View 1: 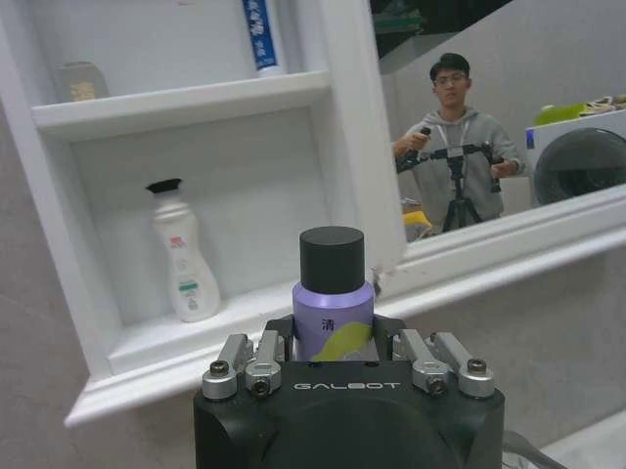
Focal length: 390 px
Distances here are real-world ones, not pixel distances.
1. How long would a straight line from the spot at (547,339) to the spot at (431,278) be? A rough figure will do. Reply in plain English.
Best guess: 35 cm.
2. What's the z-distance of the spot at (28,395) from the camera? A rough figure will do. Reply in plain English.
41 cm.
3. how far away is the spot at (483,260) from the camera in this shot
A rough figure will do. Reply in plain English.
The spot at (483,260) sits about 42 cm away.
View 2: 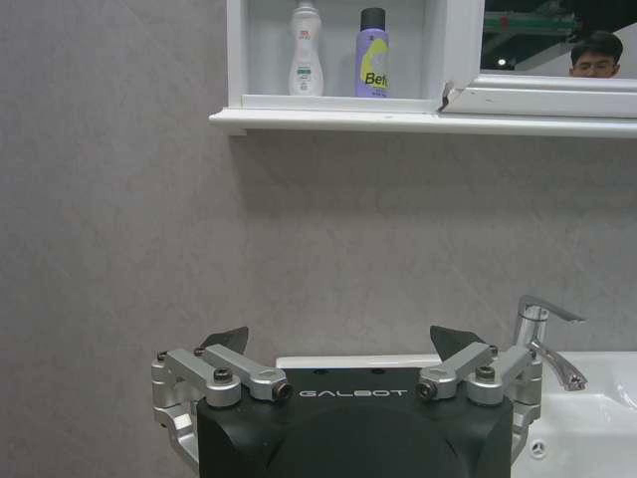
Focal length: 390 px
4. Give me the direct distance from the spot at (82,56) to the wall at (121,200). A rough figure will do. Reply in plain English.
~21 cm
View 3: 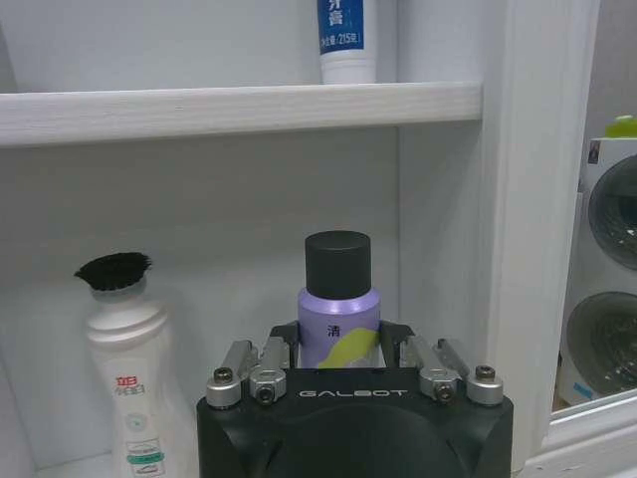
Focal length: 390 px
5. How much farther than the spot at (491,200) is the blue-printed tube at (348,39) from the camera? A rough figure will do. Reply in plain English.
3 cm, approximately.
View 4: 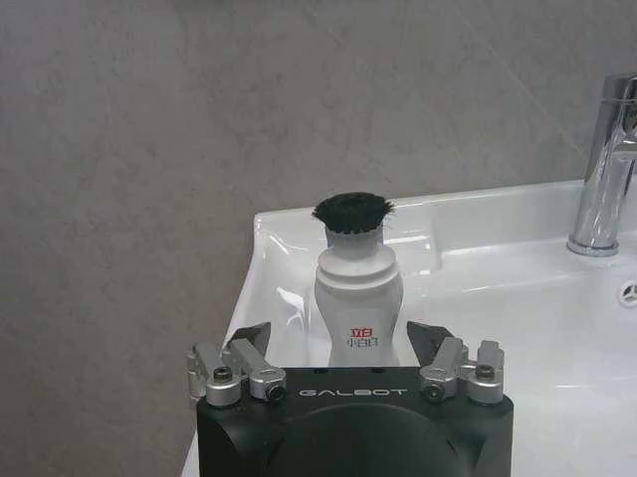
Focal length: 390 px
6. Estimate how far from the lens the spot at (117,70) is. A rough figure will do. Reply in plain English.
The spot at (117,70) sits about 43 cm away.
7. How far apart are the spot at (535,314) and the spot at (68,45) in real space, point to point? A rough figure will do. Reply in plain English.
About 57 cm, straight-line.
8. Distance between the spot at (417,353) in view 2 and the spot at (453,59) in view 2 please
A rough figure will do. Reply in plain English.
About 46 cm, straight-line.
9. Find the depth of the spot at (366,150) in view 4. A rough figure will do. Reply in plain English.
Its depth is about 47 cm.
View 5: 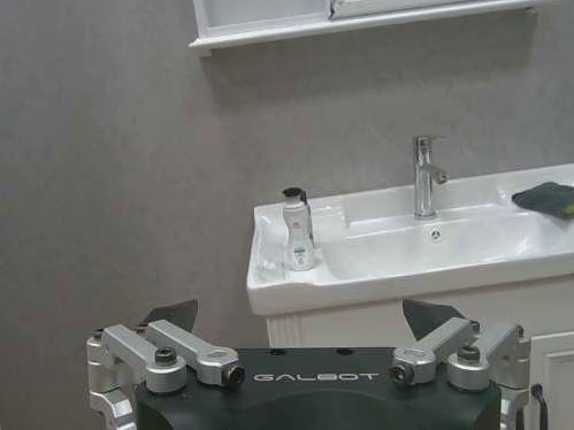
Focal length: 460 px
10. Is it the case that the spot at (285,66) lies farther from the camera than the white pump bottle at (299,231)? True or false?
true
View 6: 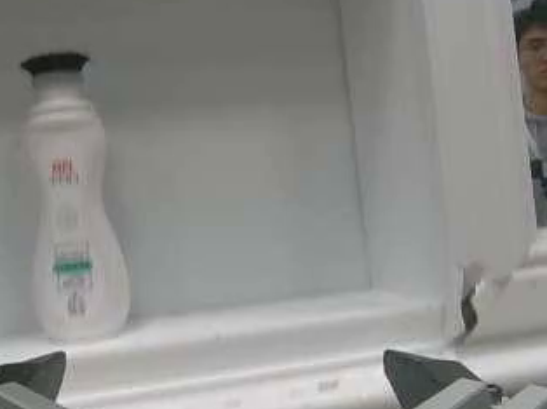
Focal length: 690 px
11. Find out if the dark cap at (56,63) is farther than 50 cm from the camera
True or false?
false
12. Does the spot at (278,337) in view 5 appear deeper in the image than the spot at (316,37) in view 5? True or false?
false
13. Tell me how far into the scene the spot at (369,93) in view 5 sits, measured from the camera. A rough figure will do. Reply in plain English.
105 cm or so.
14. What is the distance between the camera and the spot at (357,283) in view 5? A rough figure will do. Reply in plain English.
Depth: 65 cm.
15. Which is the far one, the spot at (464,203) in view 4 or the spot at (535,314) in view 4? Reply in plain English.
The spot at (464,203) in view 4 is further away.
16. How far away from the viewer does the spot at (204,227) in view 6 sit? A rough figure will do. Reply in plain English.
42 cm, roughly.
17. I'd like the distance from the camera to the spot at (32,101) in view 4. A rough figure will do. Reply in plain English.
Estimated at 43 cm.
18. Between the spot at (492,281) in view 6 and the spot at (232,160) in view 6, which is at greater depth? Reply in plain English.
The spot at (232,160) in view 6 is farther.
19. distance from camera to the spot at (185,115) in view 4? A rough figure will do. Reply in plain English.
The spot at (185,115) in view 4 sits about 45 cm away.
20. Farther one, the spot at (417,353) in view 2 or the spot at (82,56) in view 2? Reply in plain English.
The spot at (417,353) in view 2 is deeper.
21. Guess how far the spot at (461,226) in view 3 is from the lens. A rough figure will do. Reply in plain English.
Estimated at 21 cm.
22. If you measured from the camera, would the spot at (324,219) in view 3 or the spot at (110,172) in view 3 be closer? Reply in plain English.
It's the spot at (110,172) in view 3.
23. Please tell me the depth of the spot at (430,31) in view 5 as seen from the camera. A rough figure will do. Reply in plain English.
It's 103 cm away.
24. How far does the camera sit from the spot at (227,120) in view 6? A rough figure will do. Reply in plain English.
Depth: 43 cm.
